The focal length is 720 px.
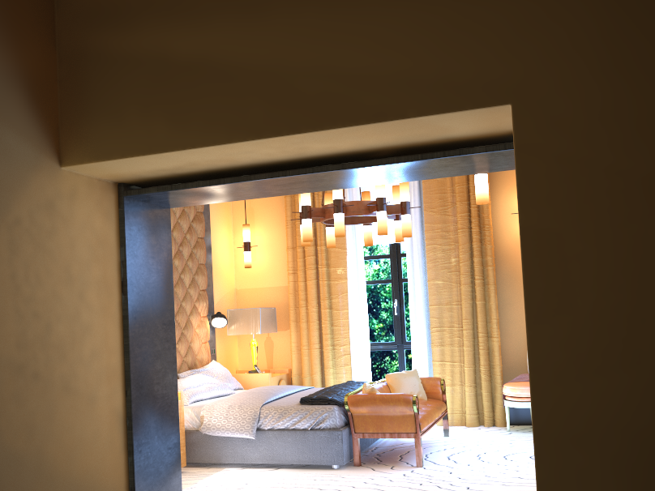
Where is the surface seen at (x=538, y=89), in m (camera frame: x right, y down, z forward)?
(0.96, -0.71, 3.31)

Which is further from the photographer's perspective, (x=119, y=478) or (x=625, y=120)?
(x=119, y=478)

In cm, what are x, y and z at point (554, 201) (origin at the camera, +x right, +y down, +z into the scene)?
(102, -20, 325)

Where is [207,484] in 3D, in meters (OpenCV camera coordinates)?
(-0.95, 1.88, 5.57)

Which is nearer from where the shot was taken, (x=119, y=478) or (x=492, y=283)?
(x=119, y=478)

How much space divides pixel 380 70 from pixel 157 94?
1.24 metres

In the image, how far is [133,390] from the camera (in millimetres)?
4495

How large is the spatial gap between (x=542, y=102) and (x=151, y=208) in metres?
2.73

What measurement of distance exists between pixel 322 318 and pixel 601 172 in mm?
5441

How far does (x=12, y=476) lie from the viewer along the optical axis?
3.50 m

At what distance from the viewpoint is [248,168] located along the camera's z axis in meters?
4.41

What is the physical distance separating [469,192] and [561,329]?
16.1 feet

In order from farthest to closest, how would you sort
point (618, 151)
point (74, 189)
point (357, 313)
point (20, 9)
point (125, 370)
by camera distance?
point (357, 313) > point (125, 370) > point (74, 189) > point (20, 9) > point (618, 151)

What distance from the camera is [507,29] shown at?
3381 millimetres

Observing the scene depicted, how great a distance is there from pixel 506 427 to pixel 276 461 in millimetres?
2824

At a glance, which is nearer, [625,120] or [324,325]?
[625,120]

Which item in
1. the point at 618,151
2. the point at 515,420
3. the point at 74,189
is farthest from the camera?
the point at 515,420

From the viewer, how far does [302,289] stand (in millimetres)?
8456

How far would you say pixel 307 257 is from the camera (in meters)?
8.46

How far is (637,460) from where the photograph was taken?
10.0ft

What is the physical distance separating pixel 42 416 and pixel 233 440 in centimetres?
262

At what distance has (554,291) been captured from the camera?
127 inches

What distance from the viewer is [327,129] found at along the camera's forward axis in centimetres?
362
